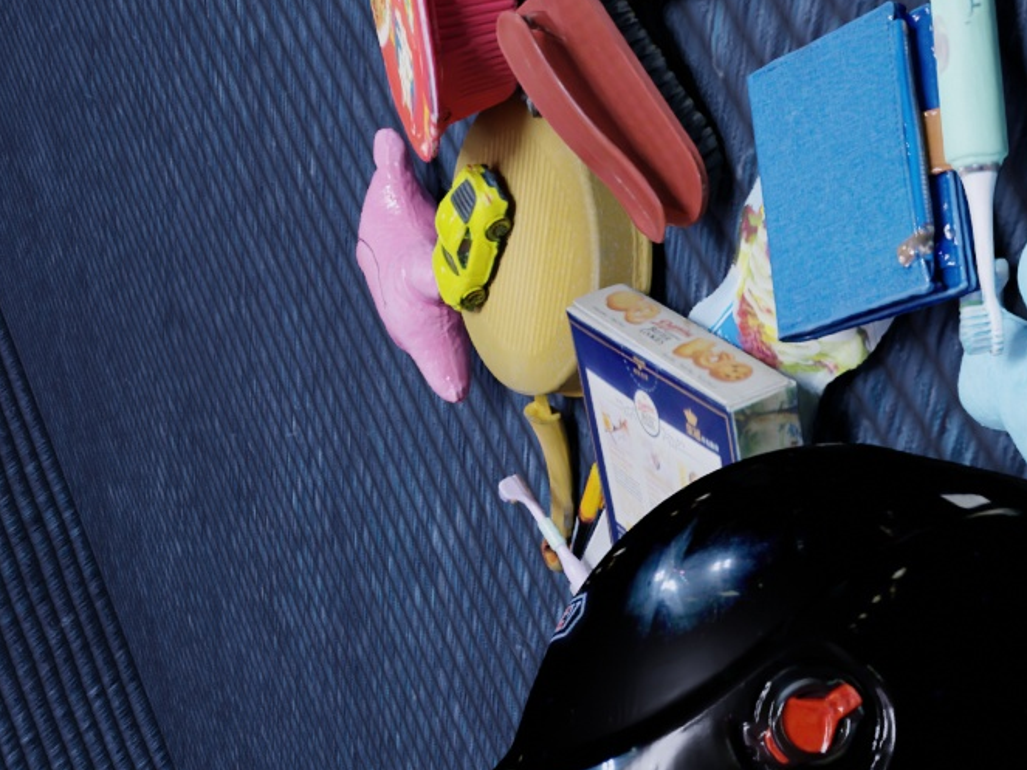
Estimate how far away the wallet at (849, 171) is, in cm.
64.0
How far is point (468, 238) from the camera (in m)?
0.896
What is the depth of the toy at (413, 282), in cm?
105.6
